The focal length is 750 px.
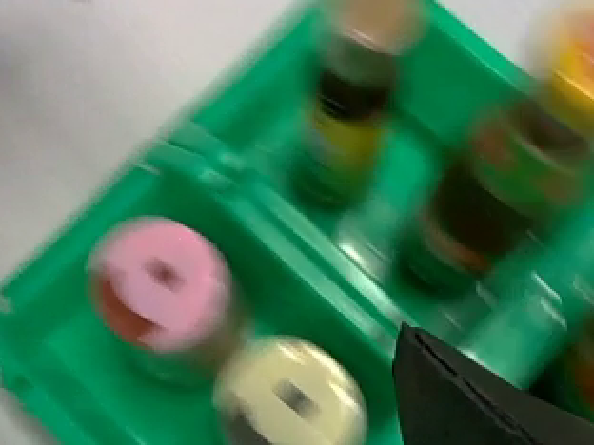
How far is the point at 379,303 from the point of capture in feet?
0.961

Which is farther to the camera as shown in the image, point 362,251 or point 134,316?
point 362,251

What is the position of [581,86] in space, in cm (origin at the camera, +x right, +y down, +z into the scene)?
(7.4, -3.5, 20.4)

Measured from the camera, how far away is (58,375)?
33.5cm

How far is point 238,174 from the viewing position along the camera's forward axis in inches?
12.15

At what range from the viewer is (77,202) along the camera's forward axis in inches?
15.08

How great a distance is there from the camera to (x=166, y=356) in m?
0.271

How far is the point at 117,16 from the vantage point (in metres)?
0.414

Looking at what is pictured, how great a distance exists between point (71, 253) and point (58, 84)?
0.116 m

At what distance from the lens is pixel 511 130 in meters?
0.236

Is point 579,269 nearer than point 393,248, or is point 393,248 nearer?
point 579,269

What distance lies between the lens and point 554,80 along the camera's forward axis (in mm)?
209

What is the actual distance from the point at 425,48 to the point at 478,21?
3.09 inches

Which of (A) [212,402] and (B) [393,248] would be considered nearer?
(A) [212,402]

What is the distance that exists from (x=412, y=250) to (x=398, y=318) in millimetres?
62

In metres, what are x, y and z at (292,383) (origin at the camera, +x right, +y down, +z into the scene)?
(-0.002, 0.055, 0.251)

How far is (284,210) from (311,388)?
82 millimetres

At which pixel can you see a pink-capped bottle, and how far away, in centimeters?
[162,295], 26.3 centimeters
